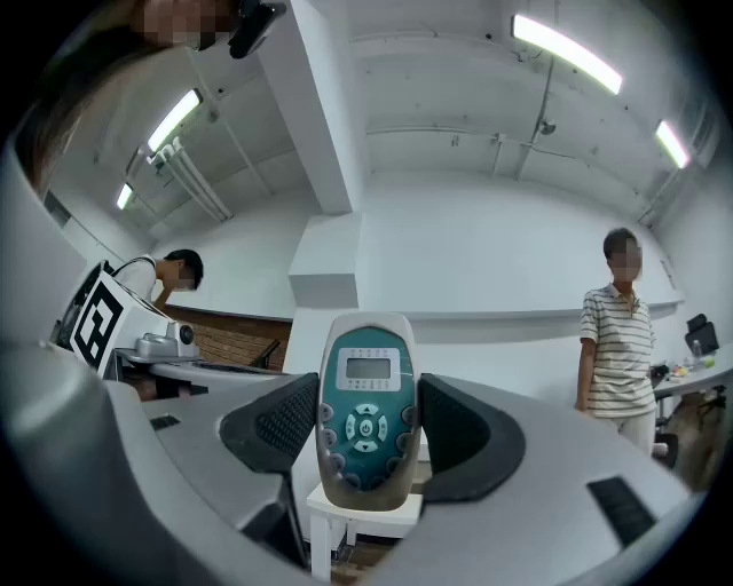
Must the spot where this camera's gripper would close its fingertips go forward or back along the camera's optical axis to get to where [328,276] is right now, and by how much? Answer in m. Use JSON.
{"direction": "forward", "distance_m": 0.815}

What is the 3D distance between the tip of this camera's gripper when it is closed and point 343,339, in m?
0.026

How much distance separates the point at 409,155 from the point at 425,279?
4.934 feet

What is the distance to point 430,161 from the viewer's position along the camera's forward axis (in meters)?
1.589

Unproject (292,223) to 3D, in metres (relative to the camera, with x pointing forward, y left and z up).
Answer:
(1.573, 0.757, 0.667)

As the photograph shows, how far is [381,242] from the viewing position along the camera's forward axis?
1.212m

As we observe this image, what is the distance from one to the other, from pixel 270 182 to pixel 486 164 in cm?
261.1

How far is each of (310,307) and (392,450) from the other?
1.021 metres

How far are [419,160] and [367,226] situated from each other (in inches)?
45.46

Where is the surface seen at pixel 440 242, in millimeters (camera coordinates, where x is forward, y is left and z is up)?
(1143, -503, 344)

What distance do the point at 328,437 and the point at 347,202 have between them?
1.243 metres

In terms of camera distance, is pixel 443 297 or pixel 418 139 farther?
pixel 418 139

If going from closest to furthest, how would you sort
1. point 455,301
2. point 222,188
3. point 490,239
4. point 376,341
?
point 376,341 → point 455,301 → point 490,239 → point 222,188

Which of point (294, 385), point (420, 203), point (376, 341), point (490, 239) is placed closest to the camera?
point (294, 385)

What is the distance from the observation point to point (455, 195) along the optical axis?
4.541 ft

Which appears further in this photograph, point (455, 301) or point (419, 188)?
point (419, 188)

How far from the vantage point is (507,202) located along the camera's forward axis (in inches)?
50.36

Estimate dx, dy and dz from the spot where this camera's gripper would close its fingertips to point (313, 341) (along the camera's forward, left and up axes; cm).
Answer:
(81.1, 30.3, -23.1)

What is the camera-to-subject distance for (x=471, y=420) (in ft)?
0.156

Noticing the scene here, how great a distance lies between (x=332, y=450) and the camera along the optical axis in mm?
66

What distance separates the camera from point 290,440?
6.0 cm

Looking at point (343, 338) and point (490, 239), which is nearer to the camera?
point (343, 338)

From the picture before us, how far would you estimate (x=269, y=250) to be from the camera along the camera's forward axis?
4.745ft

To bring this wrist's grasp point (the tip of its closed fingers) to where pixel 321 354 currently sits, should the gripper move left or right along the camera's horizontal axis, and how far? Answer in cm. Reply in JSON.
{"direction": "left", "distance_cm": 24.8}

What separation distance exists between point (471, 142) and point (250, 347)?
280.6 cm

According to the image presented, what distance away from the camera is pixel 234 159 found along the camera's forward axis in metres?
1.530

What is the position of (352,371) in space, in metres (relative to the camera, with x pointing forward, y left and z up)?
(0.092, 0.009, -0.045)
